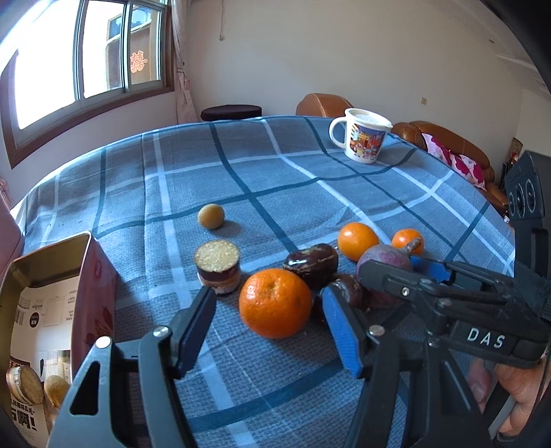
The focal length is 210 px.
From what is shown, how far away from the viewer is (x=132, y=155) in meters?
0.281

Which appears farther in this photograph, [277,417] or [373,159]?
[373,159]

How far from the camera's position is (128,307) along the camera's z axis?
137 millimetres

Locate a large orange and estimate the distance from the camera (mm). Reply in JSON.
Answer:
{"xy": [276, 302], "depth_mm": 118}

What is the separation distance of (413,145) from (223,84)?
7.527ft

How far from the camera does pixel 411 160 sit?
1.180ft

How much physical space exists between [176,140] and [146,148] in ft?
0.178

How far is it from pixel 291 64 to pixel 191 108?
1.204 metres

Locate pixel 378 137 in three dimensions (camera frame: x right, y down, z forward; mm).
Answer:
(213, -191, 338)

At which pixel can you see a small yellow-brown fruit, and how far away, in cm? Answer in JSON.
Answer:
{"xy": [210, 216], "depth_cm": 20.4}

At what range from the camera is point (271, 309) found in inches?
4.59

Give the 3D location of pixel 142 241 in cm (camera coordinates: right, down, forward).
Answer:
(-13.2, 0.5, 19.2)

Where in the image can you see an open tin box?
(51, 276)

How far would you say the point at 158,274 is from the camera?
0.162 meters

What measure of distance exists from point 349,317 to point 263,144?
1.143 feet

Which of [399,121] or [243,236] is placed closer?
[243,236]

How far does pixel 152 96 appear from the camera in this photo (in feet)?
4.514

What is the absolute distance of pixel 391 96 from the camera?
180.0 centimetres

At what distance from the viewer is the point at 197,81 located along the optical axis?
1.834 m

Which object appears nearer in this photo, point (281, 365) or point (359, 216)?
point (281, 365)
